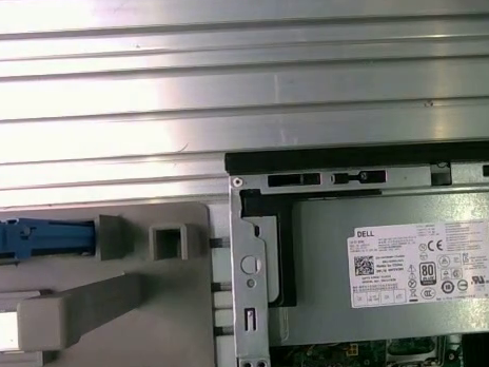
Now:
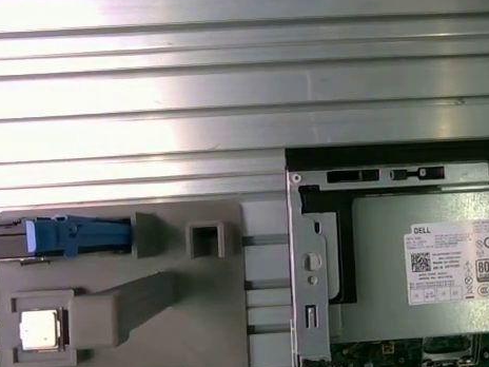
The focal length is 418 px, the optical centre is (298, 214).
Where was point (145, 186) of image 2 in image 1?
[113, 188]
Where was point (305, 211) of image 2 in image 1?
[244, 215]
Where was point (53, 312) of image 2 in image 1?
[16, 314]
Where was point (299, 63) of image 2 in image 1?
[267, 66]
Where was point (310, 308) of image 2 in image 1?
[249, 311]
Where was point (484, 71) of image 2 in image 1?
[452, 73]
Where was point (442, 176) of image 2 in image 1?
[383, 180]
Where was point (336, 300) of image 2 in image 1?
[276, 303]
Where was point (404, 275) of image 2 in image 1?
[347, 279]
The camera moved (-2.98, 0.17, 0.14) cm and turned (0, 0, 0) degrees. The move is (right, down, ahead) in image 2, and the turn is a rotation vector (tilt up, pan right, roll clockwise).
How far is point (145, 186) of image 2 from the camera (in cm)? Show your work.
Match in image 1: (113, 188)
Lens distortion: small
Corrected for the turn = (113, 188) rotated by (0, 0, 0) degrees = (113, 188)
Parallax in x = 113 − 145 = -32 px
Pixels from centre = 113 − 298 = -185 px
Depth = (focal length × move right − pixels from centre × move ahead) ÷ parallax = (418 × (-2.98) − (-185) × 0.14) ÷ (-32) = (-1245.64 − (-25.9)) ÷ (-32) = -1219.74 ÷ (-32) = 38.1 cm
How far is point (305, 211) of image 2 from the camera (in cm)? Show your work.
Match in image 1: (244, 215)
Lens distortion: small
Corrected for the turn = (244, 215) rotated by (0, 0, 0) degrees = (244, 215)
Parallax in x = 244 − 305 = -61 px
Pixels from centre = 244 − 298 = -54 px
Depth = (focal length × move right − pixels from centre × move ahead) ÷ parallax = (418 × (-2.98) − (-54) × 0.14) ÷ (-61) = (-1245.64 − (-7.56)) ÷ (-61) = -1238.08 ÷ (-61) = 20.3 cm
